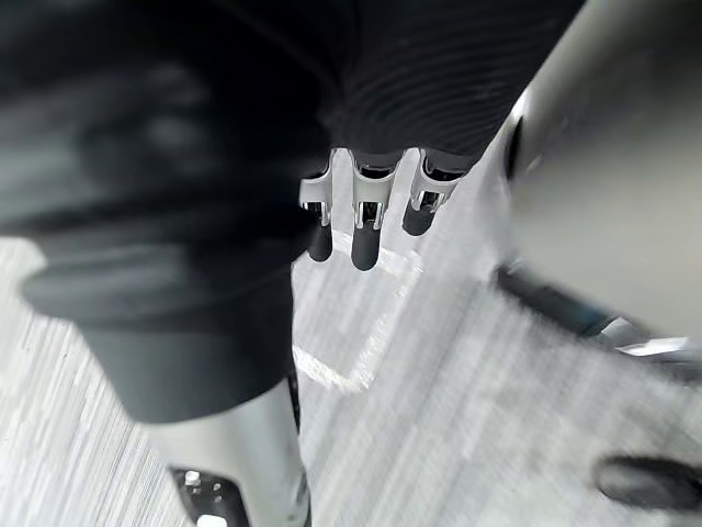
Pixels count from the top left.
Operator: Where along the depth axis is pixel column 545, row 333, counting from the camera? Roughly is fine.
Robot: Roughly 51 cm from the viewpoint.
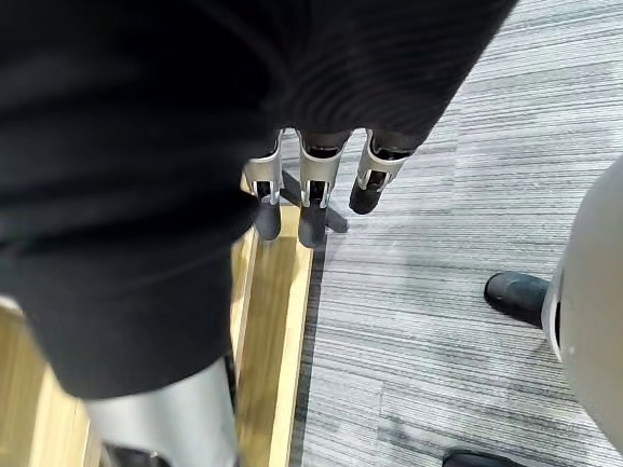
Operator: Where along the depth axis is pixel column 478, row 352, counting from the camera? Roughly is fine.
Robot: Roughly 52 cm from the viewpoint.
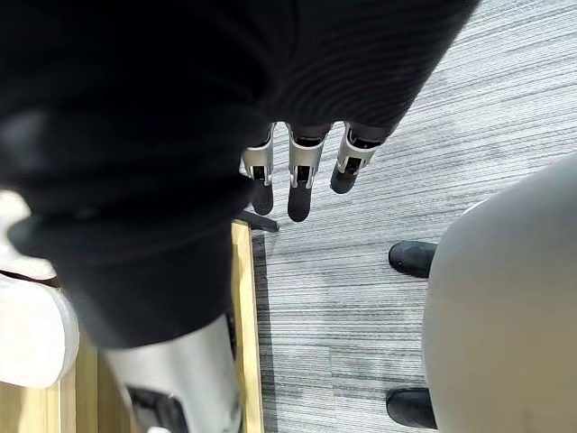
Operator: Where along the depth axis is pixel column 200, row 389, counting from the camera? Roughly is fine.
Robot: Roughly 6 cm from the viewpoint.
